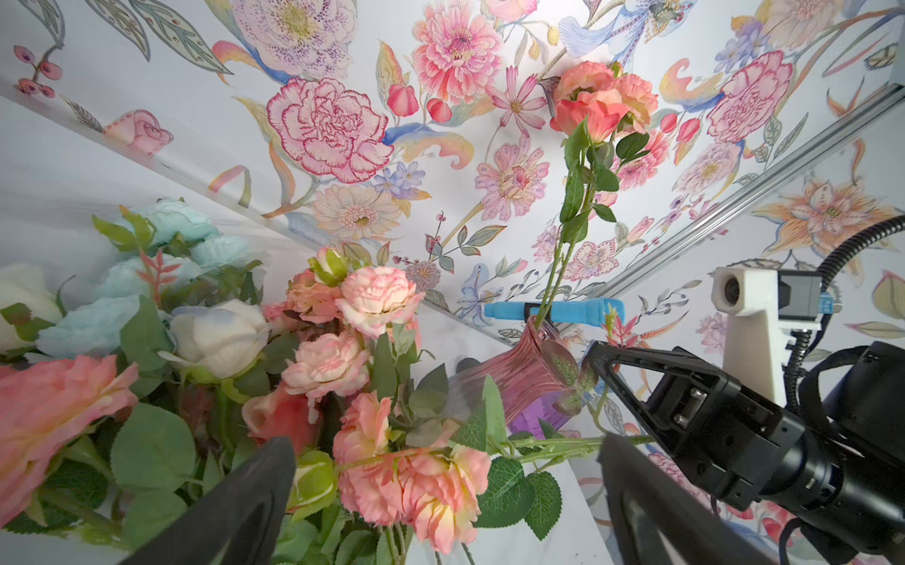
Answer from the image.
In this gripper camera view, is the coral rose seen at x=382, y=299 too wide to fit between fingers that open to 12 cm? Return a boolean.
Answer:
false
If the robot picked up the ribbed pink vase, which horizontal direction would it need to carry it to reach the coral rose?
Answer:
left
